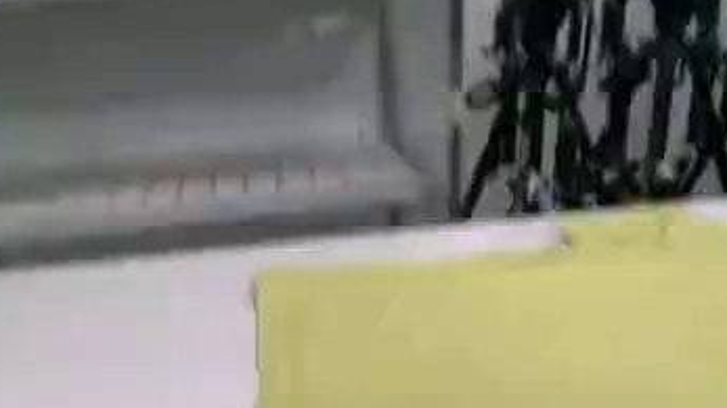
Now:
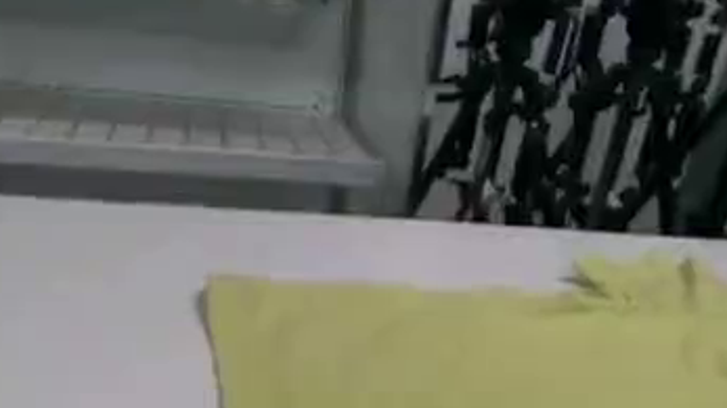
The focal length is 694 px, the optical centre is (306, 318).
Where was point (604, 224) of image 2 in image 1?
[655, 195]
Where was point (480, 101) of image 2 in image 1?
[516, 100]
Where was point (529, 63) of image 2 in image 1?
[554, 57]
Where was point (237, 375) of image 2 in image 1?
[289, 369]
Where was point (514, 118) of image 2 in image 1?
[547, 111]
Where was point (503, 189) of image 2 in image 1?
[548, 179]
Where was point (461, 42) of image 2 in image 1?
[489, 48]
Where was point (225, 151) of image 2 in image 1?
[280, 190]
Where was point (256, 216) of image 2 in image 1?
[304, 242]
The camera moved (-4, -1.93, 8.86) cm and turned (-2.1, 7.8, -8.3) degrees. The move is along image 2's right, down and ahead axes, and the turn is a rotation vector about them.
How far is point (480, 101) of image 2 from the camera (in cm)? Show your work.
In image 1: (516, 100)
Lens distortion: small
With the camera's turn undone = (516, 100) rotated by (2.1, -7.8, 8.3) degrees = (448, 105)
Disparity in x = 448 - 480 = -32 px
Pixels from centre = 448 - 306 = 142 px
Depth = (focal length * move right - pixels from centre * move ahead) / disparity = (694 * (-4) - 142 * 8.86) / (-32) = (-2776 - 1258.12) / (-32) = -4034.12 / (-32) = 126.1 cm
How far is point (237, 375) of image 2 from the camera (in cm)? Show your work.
In image 1: (289, 369)
Lens distortion: small
With the camera's turn undone = (289, 369) rotated by (2.1, -7.8, 8.3) degrees = (189, 334)
Disparity in x = 189 - 237 = -48 px
Pixels from centre = 189 - 306 = -117 px
Depth = (focal length * move right - pixels from centre * move ahead) / disparity = (694 * (-4) - (-117) * 8.86) / (-48) = (-2776 - (-1036.62)) / (-48) = -1739.38 / (-48) = 36.2 cm
